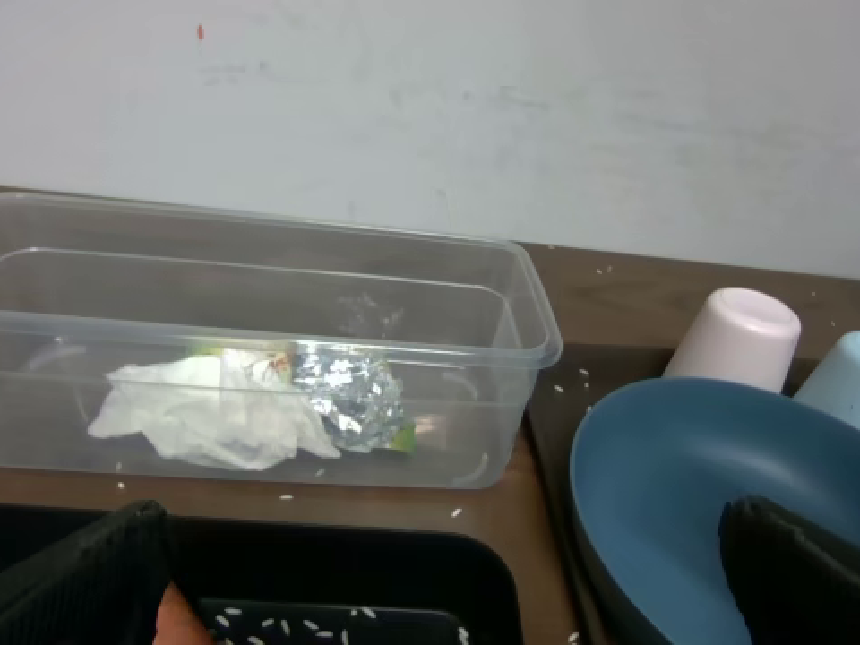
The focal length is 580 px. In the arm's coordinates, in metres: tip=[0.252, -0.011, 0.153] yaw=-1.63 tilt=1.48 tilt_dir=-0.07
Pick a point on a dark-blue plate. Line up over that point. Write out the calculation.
Dark-blue plate: at (733, 484)
Spot straight below the gripper: below the image
Offset right in the image ≈ 0.190 m
Offset up in the image ≈ 0.176 m
Image right, in the arm's axes = (cos(yaw), sin(yaw)) = (cos(-1.63), sin(-1.63)) = (-0.059, -0.998)
Image up, in the arm's axes = (-sin(yaw), cos(yaw)) = (0.998, -0.059)
Move = offset right * image right + offset up * image up = 0.190 * (-0.059, -0.998) + 0.176 * (0.998, -0.059) = (0.164, -0.200) m
Target = tip + move = (0.252, -0.011) + (0.164, -0.200) = (0.416, -0.211) m
Distance to move = sqrt(0.164^2 + (-0.200)^2) = 0.259 m
Lined up before the move (within 0.02 m)? 0.259 >= 0.02, so no
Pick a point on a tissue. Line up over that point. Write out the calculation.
Tissue: at (205, 416)
Spot straight below the gripper: below the image
Offset right in the image ≈ -0.098 m
Offset up in the image ≈ 0.146 m
Image right, in the arm's axes = (cos(yaw), sin(yaw)) = (cos(-1.63), sin(-1.63)) = (-0.059, -0.998)
Image up, in the arm's axes = (-sin(yaw), cos(yaw)) = (0.998, -0.059)
Move = offset right * image right + offset up * image up = -0.098 * (-0.059, -0.998) + 0.146 * (0.998, -0.059) = (0.151, 0.089) m
Target = tip + move = (0.252, -0.011) + (0.151, 0.089) = (0.403, 0.078) m
Distance to move = sqrt(0.151^2 + 0.089^2) = 0.175 m
Lined up before the move (within 0.02 m)? 0.175 >= 0.02, so no
